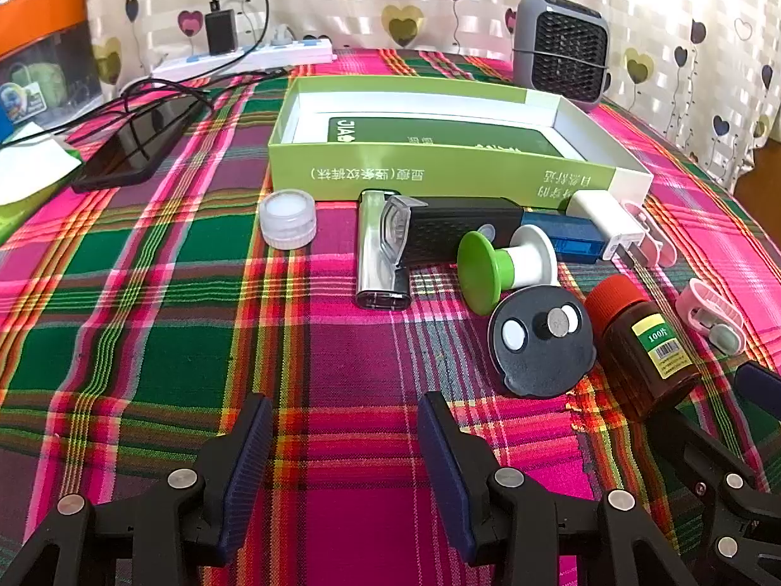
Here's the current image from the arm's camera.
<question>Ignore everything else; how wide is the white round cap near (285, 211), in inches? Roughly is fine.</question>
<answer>Roughly 1 inch.</answer>
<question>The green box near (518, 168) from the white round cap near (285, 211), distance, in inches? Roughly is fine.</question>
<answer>Roughly 5 inches.</answer>
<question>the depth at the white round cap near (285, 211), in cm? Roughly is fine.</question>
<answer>That's 17 centimetres.</answer>
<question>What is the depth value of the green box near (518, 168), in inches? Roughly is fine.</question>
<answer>7 inches, roughly.</answer>
